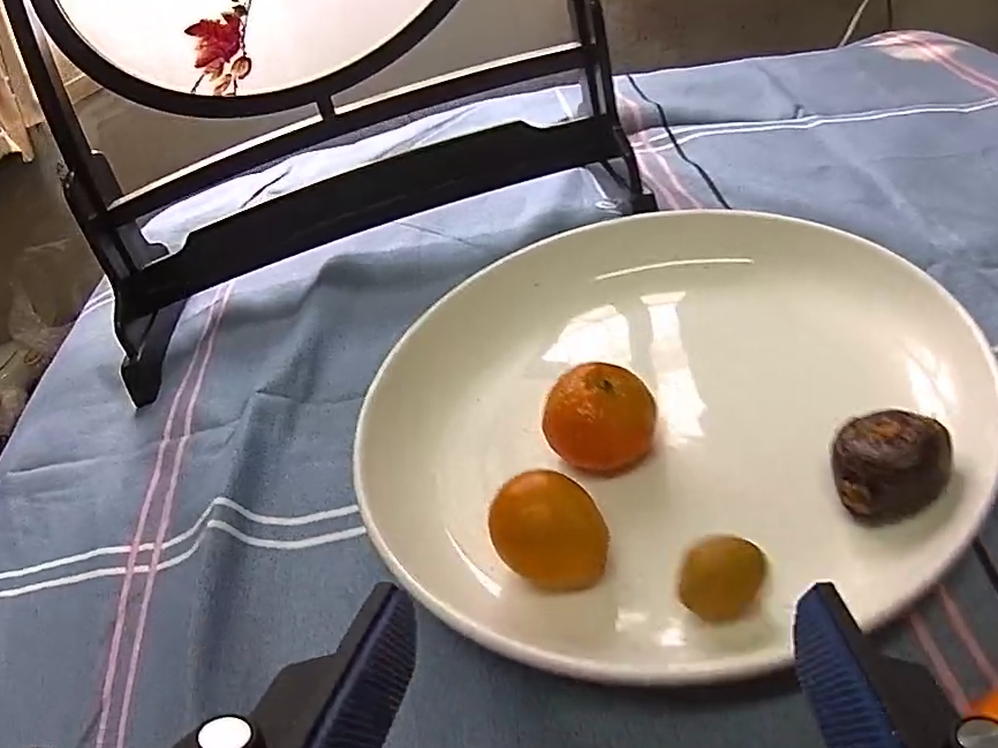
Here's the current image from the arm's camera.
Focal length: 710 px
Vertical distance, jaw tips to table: 9.3 centimetres.
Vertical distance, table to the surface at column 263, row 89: 13.2 centimetres.
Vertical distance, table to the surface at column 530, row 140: 4.5 centimetres.
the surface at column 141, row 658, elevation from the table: 0.0 centimetres.
